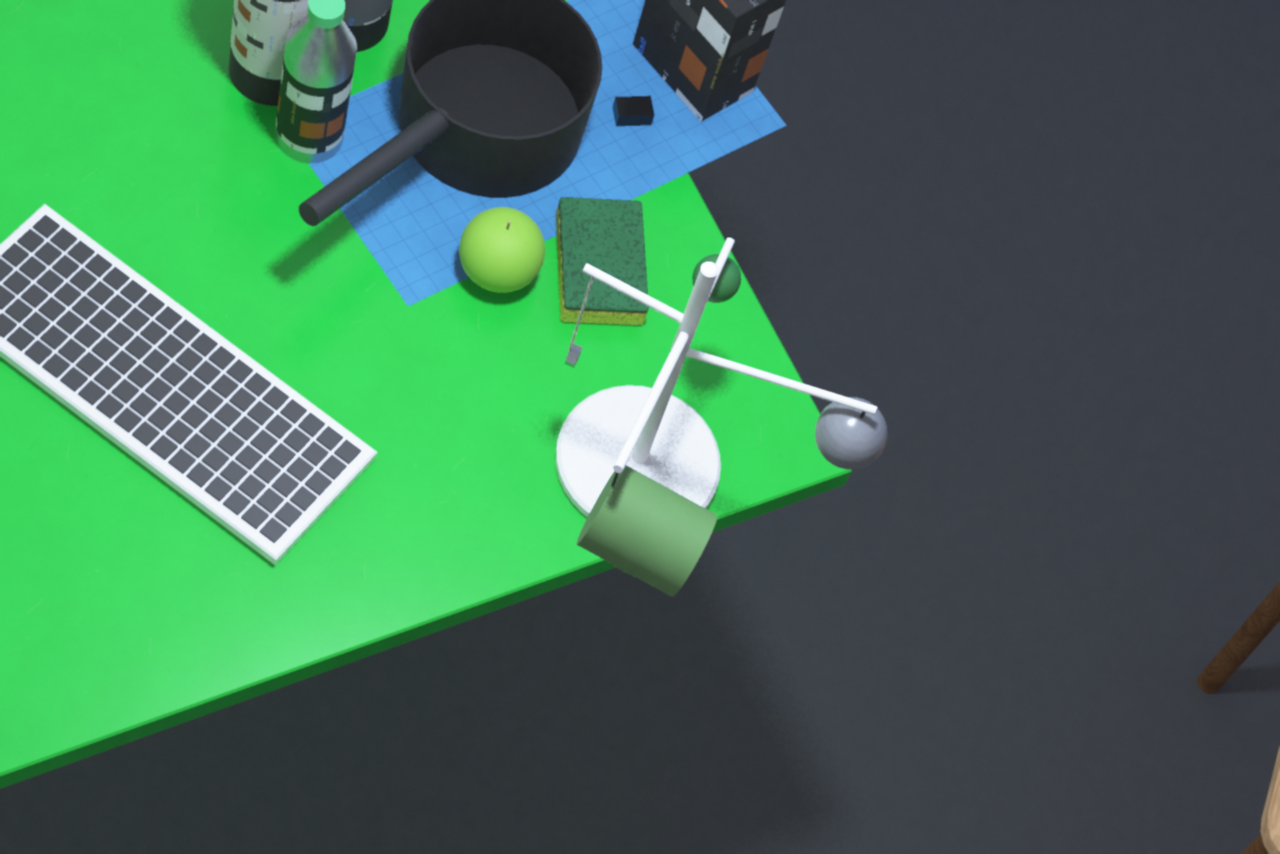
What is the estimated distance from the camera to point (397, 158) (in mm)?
2375

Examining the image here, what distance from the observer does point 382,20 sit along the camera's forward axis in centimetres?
252.6

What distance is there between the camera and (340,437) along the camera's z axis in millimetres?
2338

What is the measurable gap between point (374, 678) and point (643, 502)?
1022 mm

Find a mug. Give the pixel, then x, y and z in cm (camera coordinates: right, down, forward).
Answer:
(647, 530), at (0.6, 7.7, 211.5)

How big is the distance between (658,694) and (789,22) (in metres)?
0.952

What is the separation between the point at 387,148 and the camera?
2.372m

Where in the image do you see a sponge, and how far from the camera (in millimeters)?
(605, 248), 2459 millimeters

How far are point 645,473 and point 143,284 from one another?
0.447 m

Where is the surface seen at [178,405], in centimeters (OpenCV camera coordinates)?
(-37.6, -1.8, 232.5)

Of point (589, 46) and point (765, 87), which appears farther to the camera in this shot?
point (765, 87)

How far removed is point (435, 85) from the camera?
2.538 meters

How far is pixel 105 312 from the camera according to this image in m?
2.355

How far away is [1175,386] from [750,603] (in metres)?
0.627

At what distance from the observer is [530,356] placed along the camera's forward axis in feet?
7.960

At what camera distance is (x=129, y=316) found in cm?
235.7

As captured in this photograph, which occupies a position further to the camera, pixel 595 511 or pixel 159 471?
pixel 159 471

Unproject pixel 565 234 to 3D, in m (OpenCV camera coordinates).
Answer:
(-0.064, -0.166, 2.459)

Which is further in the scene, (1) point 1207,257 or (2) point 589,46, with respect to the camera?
(1) point 1207,257
